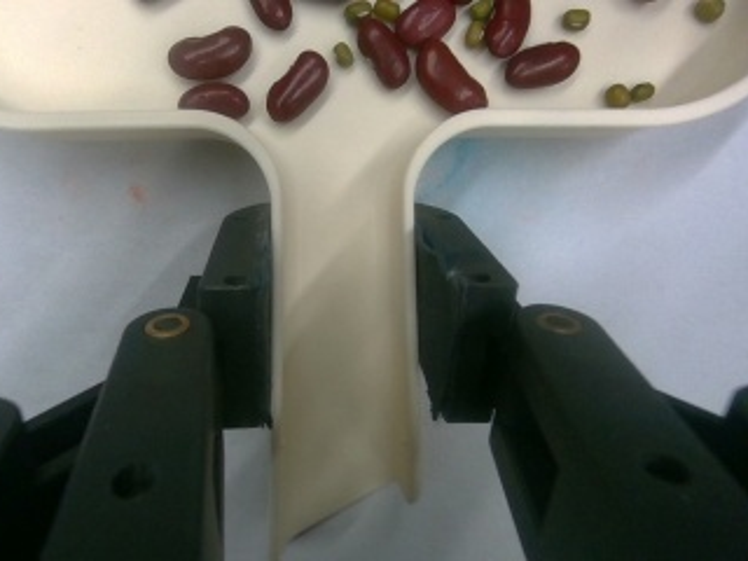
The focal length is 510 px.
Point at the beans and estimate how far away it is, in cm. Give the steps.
Pixel: (302, 82)
Edges: (271, 117), (323, 60)
Size in the image = sqrt((323 - 271)^2 + (117 - 60)^2) = 77 px
Actual size ≈ 1.4 cm
Depth = focal length * actual size / size in the image = 510 * 1.4 / 77 = 9.3 cm
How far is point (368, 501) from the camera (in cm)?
9.9
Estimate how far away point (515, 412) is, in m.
0.063
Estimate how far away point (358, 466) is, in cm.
9.8
